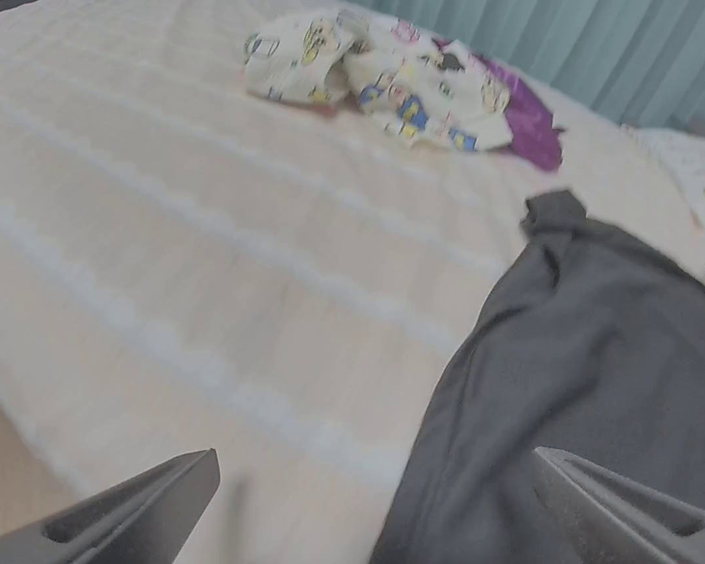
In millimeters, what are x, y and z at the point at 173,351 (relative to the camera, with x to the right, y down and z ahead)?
(-79, 30, 139)

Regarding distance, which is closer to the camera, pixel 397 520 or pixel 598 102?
pixel 397 520

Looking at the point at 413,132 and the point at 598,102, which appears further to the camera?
the point at 598,102

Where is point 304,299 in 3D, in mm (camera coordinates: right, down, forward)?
(-25, 9, 174)

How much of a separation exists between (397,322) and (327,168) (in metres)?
0.14

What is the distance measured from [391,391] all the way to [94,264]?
0.16 m

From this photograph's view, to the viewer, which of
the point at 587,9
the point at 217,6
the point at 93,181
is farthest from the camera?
the point at 587,9

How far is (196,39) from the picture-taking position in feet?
1.34

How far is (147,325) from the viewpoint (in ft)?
0.47

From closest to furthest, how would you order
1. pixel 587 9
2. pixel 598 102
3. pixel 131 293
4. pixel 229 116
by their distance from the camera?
pixel 131 293, pixel 229 116, pixel 587 9, pixel 598 102

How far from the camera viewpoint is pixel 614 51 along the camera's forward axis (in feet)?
3.39

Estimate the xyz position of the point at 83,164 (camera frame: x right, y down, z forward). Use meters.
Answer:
(-0.192, -0.084, 0.200)

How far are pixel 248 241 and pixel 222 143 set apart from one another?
0.11m

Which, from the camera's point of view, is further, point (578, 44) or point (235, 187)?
point (578, 44)

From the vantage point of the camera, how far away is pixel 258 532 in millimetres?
103

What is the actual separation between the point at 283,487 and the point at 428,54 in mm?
420

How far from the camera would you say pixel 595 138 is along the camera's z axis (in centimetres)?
63.6

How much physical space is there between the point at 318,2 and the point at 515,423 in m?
1.20

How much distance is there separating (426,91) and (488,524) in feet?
1.24

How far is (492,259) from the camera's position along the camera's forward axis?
0.773ft

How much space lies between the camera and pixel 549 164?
37.6cm

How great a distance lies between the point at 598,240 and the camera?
0.891ft

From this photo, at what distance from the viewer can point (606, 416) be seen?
158 millimetres
